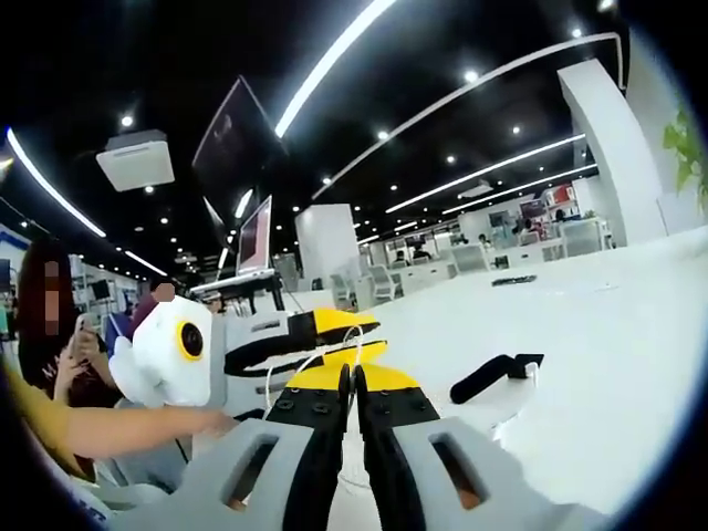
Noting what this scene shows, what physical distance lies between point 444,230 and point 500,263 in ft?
9.236

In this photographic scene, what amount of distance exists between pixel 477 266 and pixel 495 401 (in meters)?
2.398

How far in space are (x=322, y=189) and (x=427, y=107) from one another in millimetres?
2685

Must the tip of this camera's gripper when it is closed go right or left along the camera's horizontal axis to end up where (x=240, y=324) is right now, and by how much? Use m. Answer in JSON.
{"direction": "left", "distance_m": 0.115}

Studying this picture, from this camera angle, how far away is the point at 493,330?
30.9cm

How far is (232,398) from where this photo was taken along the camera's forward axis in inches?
5.21

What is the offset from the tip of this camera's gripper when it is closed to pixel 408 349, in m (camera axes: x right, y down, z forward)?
(0.077, 0.078, 0.212)

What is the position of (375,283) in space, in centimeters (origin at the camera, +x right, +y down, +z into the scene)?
(36.9, 32.0, 366.6)

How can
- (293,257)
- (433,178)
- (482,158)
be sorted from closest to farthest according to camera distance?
1. (482,158)
2. (433,178)
3. (293,257)

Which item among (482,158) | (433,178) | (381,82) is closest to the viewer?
(381,82)

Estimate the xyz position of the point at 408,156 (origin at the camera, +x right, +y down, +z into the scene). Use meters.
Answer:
(1.006, -1.900, 3.772)

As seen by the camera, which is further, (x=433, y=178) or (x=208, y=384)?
(x=433, y=178)

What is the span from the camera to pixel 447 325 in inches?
16.00

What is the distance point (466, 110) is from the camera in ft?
8.107

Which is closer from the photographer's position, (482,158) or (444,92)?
(444,92)

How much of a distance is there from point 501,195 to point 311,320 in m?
5.522

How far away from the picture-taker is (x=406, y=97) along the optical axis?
2290 millimetres

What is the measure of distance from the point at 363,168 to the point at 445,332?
4142 mm

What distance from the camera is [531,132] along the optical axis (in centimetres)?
265.3

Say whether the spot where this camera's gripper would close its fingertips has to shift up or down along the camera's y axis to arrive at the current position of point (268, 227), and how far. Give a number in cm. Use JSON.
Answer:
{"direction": "up", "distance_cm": 16.8}

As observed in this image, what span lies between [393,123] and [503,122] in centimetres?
183.2

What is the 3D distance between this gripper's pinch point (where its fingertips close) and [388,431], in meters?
0.069

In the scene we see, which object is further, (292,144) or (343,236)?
(343,236)

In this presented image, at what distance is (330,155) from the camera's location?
3462 millimetres

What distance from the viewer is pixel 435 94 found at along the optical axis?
2200mm

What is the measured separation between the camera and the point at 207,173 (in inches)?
33.64

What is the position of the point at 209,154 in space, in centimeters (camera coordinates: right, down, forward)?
(-60.2, -46.1, 77.7)
